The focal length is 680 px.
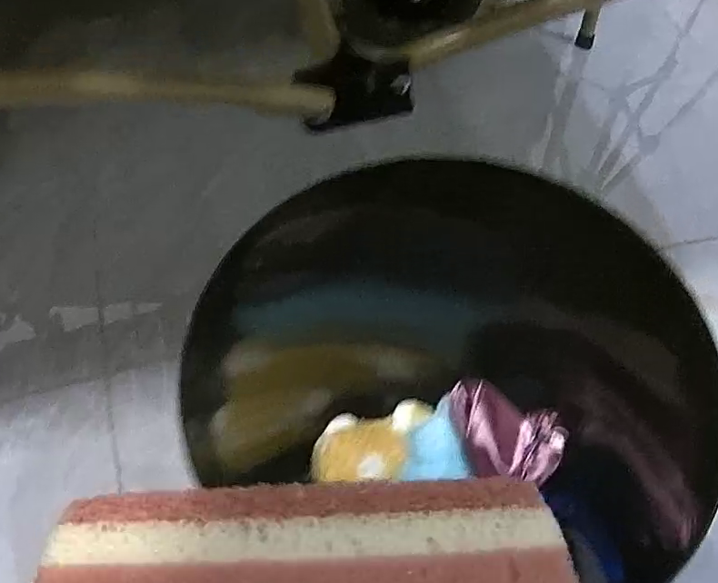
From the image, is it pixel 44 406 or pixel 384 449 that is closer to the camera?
pixel 384 449

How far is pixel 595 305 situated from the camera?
329 millimetres

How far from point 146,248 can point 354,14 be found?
37.0cm

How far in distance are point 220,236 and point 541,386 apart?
351 mm

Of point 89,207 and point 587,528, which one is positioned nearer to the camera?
point 587,528

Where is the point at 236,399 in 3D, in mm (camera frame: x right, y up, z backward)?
(-59, -51, -321)

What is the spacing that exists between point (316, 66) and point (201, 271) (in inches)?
14.36

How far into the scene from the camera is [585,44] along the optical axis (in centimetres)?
81.4

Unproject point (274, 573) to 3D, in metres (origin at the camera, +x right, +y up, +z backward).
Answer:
(-0.013, -0.045, -0.102)

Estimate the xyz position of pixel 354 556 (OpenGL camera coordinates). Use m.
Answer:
(0.000, -0.043, -0.106)

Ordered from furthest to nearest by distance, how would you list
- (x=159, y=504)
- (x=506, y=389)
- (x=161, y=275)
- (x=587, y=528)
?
(x=161, y=275), (x=506, y=389), (x=587, y=528), (x=159, y=504)

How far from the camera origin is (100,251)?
628 mm

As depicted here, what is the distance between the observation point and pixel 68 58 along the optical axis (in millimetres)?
816

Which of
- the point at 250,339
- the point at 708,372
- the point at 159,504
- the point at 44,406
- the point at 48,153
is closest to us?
the point at 159,504

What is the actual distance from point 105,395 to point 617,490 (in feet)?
1.351

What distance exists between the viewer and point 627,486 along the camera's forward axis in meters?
0.321

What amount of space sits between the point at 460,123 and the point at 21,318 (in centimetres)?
49.3

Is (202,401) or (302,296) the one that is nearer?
(202,401)

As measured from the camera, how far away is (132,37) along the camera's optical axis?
0.832 m

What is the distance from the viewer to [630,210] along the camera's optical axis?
2.174 feet

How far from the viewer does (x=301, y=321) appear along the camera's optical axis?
36.8cm

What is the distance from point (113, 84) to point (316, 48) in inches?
3.69

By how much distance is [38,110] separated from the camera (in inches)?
29.77
